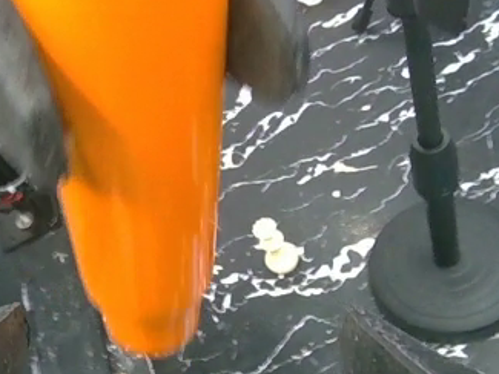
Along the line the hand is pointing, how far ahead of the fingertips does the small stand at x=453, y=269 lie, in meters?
roughly 0.173 meters
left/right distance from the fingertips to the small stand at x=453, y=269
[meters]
right by 0.186 meters
